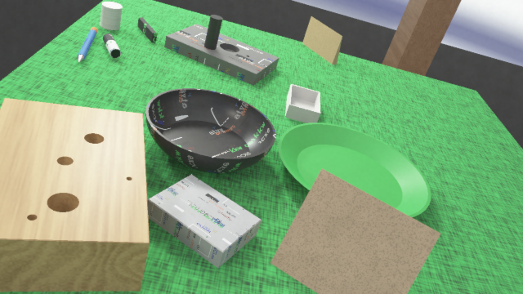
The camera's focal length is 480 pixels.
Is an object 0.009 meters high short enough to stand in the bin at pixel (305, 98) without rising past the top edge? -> yep
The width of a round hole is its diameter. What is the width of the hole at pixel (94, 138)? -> 0.016 meters
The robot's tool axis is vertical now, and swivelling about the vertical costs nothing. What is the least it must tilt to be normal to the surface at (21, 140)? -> 0°
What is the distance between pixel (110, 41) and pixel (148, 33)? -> 0.086 meters
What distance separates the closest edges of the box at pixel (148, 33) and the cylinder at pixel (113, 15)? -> 0.031 meters
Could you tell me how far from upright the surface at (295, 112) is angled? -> 0°
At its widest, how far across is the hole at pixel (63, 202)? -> 0.021 meters
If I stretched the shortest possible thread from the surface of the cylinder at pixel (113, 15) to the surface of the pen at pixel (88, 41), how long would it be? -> 0.025 meters
